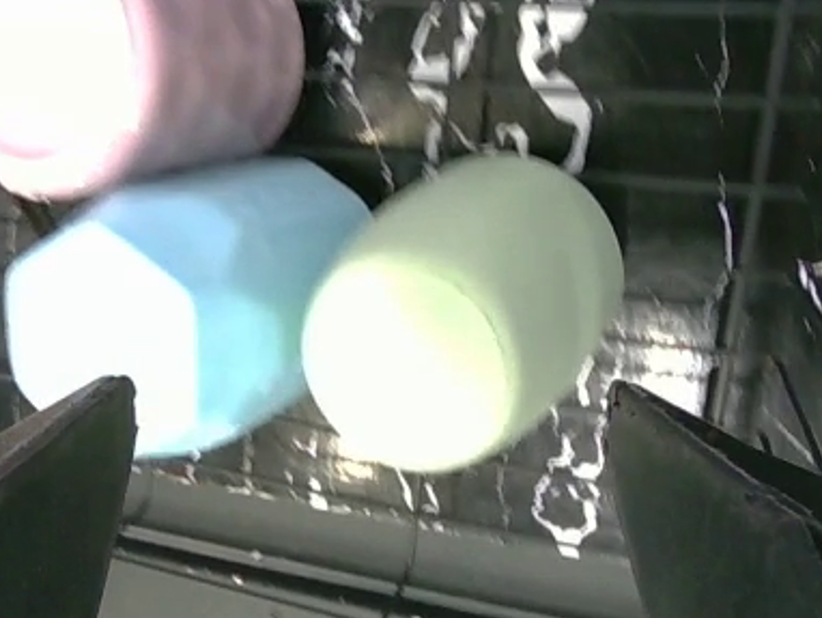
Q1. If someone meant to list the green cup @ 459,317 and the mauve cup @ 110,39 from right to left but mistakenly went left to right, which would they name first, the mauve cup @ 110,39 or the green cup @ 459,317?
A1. the mauve cup

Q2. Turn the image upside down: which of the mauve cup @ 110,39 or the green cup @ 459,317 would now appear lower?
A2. the mauve cup

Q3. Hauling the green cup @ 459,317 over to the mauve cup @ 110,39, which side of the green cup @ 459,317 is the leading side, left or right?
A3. left

